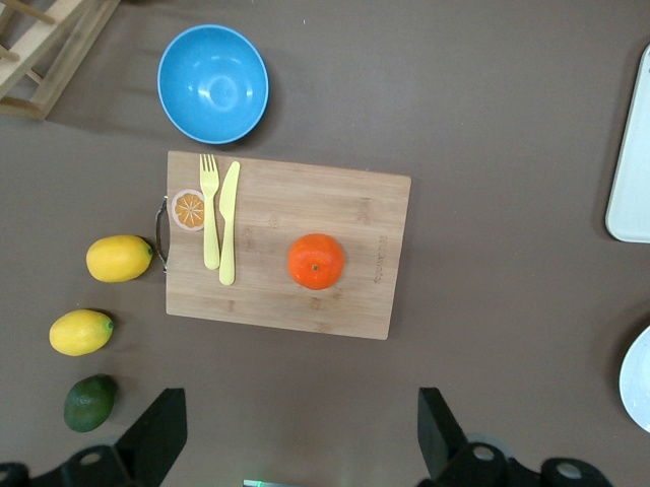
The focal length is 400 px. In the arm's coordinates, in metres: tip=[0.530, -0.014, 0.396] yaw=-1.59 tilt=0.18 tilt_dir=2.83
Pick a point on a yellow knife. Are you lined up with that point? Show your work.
Yellow knife: at (229, 190)
Spot straight below the gripper: (334, 221)
Error right in the image ~ -0.143 m
Error up in the image ~ 0.044 m
Image right, in the arm's axes = (cos(yaw), sin(yaw)) = (cos(-1.59), sin(-1.59)) = (-0.019, -1.000)
Image up, in the arm's axes = (-sin(yaw), cos(yaw)) = (1.000, -0.019)
Move = error right * image right + error up * image up = -0.143 * (-0.019, -1.000) + 0.044 * (1.000, -0.019) = (0.047, 0.142) m
New position = tip + move = (0.530, -0.014) + (0.047, 0.142) = (0.577, 0.128) m
Length of the move = sqrt(0.047**2 + 0.142**2) = 0.150 m
Lined up (within 0.02 m)? 0.150 >= 0.02, so no
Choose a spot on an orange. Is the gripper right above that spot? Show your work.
Orange: at (315, 259)
Spot straight below the gripper: (334, 221)
Error right in the image ~ -0.022 m
Error up in the image ~ -0.034 m
Image right, in the arm's axes = (cos(yaw), sin(yaw)) = (cos(-1.59), sin(-1.59)) = (-0.019, -1.000)
Image up, in the arm's axes = (-sin(yaw), cos(yaw)) = (1.000, -0.019)
Move = error right * image right + error up * image up = -0.022 * (-0.019, -1.000) + (-0.034) * (1.000, -0.019) = (-0.034, 0.023) m
New position = tip + move = (0.530, -0.014) + (-0.034, 0.023) = (0.496, 0.009) m
Length of the move = sqrt((-0.034)**2 + 0.023**2) = 0.041 m
Lined up (within 0.02 m)? 0.041 >= 0.02, so no
